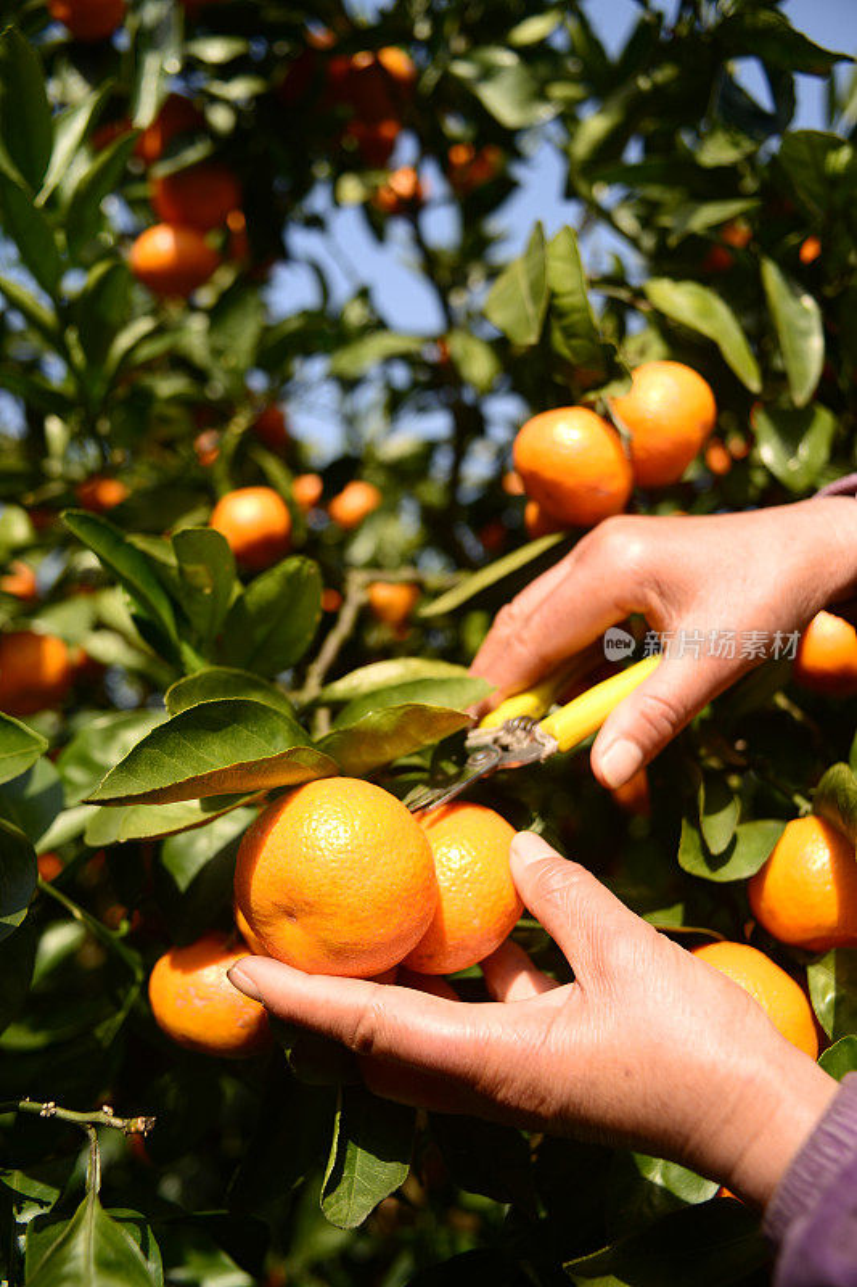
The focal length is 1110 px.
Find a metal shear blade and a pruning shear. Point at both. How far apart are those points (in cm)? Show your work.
Metal shear blade: at (489, 758), depth ≈ 36.4 cm
Pruning shear: at (534, 731), depth ≈ 37.3 cm
Gap across the image ≈ 1.8 cm
Depth gap = 37.3 - 36.4 = 0.9 cm
Distance = √(gap across the image² + depth gap²) = √(1.8² + 0.9²) = 2.0 cm
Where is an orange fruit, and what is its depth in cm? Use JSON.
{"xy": [336, 879], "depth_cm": 30.1}
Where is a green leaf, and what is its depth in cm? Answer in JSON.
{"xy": [214, 756], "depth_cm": 30.8}
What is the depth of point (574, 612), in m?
0.389
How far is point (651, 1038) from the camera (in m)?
0.294
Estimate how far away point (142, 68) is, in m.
0.521
